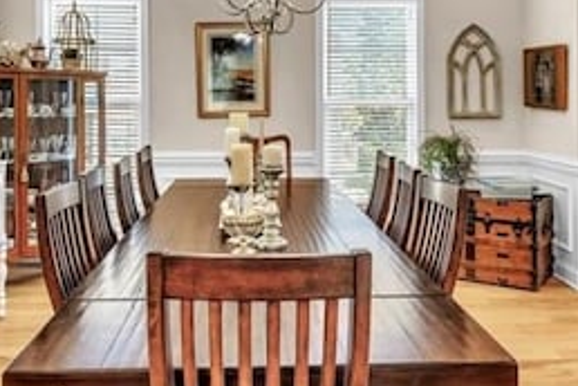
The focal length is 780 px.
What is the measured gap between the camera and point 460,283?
566 cm

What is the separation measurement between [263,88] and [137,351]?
4766 mm

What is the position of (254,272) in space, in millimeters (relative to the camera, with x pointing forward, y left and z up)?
(1439, 63, -140)

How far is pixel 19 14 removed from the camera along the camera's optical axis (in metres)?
6.14

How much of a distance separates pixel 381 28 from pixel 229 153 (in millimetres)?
4035

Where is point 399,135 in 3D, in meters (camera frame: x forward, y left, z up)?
(6.45, -0.92, 0.49)

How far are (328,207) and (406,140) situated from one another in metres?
3.08

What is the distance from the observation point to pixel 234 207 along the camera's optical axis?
291 cm

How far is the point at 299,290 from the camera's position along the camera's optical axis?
144 cm

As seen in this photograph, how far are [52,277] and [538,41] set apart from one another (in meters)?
4.83

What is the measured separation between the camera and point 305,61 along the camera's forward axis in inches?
249

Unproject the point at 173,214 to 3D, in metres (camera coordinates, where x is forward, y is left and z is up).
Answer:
(3.40, 0.50, -0.08)

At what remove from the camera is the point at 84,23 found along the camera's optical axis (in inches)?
242

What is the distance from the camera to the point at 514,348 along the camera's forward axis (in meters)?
4.19

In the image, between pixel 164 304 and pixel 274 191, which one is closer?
pixel 164 304

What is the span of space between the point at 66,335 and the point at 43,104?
3.79 meters

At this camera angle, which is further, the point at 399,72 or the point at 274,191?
the point at 399,72

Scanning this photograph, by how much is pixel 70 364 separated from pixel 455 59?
17.3 feet

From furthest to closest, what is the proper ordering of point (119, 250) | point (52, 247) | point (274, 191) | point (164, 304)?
point (274, 191) > point (119, 250) > point (52, 247) > point (164, 304)

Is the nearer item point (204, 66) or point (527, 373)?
point (527, 373)

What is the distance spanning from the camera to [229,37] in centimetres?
624

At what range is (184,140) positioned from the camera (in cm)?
634

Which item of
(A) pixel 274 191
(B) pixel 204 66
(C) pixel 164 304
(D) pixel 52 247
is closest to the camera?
(C) pixel 164 304
